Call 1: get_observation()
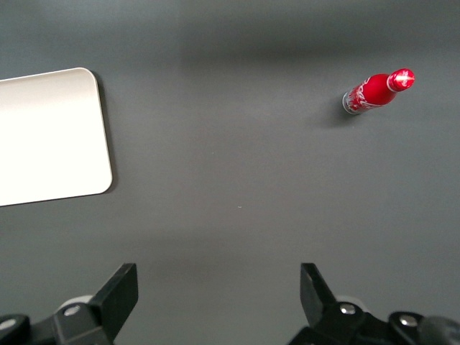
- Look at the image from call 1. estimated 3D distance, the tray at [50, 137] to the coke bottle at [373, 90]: 64 cm.
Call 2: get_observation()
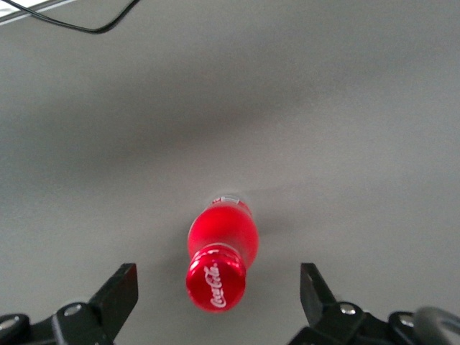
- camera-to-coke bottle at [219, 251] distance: 13 cm.
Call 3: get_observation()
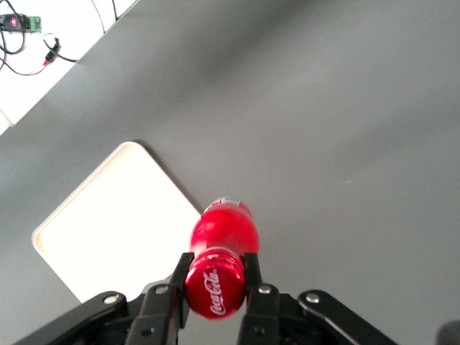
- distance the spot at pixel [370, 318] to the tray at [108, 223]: 56 cm.
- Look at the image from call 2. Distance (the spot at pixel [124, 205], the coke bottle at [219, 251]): 21 cm.
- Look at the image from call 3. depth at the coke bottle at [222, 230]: 16 cm.
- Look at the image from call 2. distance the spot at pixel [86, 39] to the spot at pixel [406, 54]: 36 cm.
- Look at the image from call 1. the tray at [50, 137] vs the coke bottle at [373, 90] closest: The coke bottle.
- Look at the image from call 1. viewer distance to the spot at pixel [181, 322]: 61 cm.
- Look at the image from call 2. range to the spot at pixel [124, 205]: 31 cm.
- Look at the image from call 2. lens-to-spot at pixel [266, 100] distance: 31 cm.
